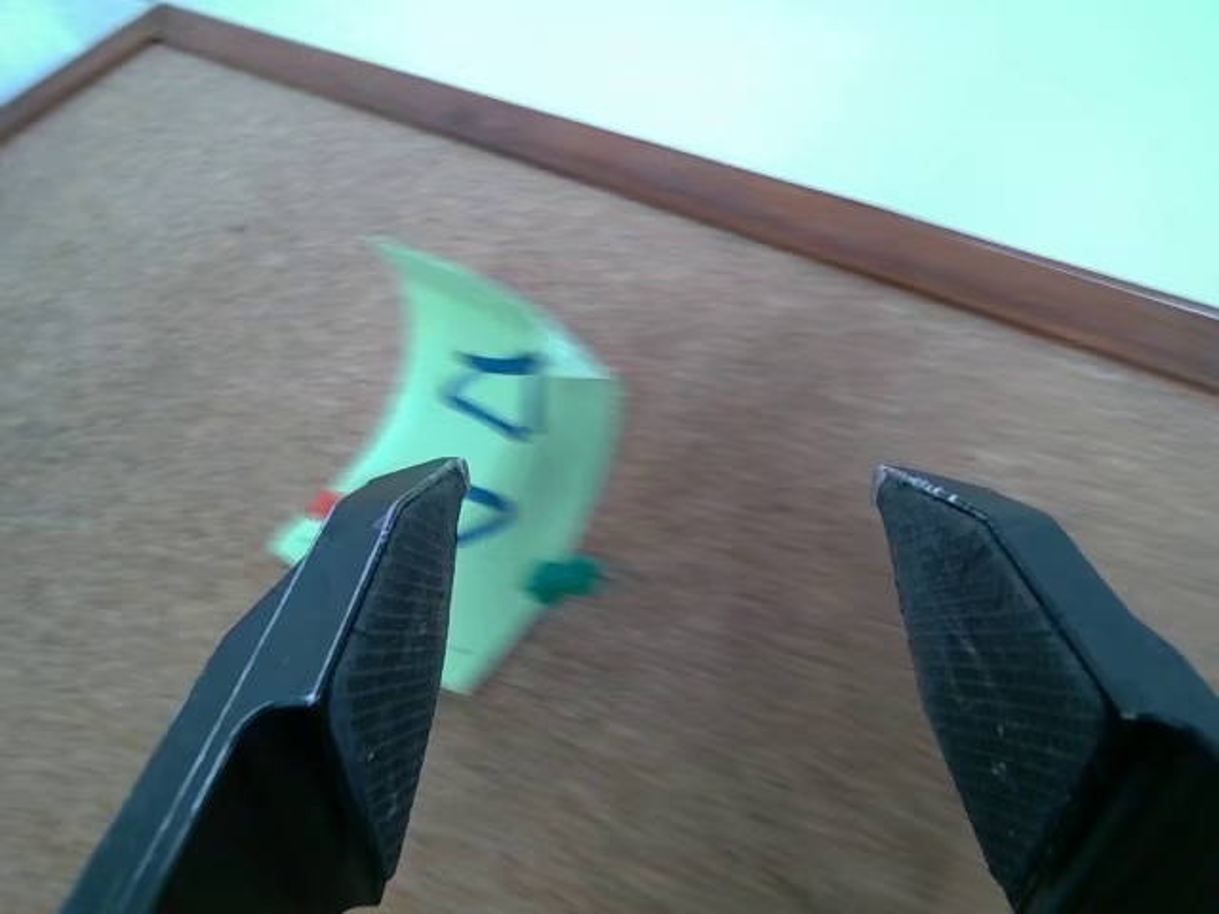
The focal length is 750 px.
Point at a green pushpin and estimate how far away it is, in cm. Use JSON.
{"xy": [560, 576], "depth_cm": 14.1}
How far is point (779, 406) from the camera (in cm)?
15.5
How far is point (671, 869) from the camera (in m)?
0.111
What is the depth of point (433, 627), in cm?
8.7
